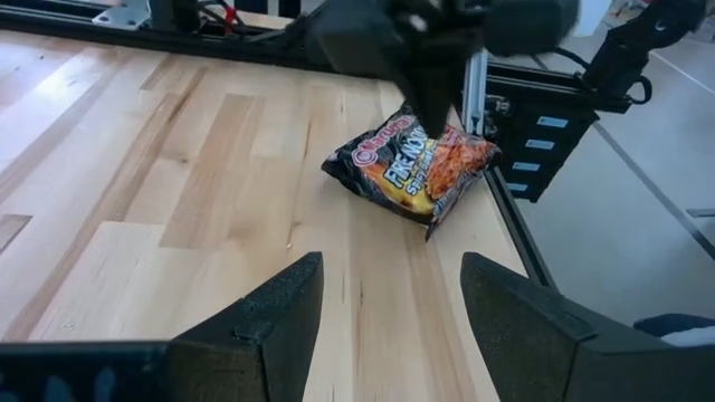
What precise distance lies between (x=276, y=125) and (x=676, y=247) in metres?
1.984

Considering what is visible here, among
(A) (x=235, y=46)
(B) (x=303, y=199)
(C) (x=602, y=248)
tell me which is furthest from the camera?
(C) (x=602, y=248)

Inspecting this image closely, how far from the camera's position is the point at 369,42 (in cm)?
19.1

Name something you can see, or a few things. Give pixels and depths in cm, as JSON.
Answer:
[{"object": "dark Maruchan packet", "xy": [413, 165], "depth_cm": 30.7}]

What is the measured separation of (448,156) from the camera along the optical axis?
313mm

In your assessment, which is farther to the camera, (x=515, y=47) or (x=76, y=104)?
(x=76, y=104)

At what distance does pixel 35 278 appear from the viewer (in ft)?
0.708

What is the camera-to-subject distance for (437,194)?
0.286 m

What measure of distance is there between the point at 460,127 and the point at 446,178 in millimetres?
151

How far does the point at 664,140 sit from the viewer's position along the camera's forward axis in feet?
7.717

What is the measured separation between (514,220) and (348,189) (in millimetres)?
151

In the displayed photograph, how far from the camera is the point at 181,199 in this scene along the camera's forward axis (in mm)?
279

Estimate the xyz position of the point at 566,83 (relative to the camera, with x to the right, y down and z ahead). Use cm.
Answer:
(30.3, -17.8, 52.7)

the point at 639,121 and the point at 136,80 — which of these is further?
the point at 639,121

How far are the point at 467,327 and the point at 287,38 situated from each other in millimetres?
387

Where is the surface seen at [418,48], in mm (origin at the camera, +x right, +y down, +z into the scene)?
(38, -103, 238)

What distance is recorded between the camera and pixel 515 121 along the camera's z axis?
1.698 feet

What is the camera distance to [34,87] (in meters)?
0.348
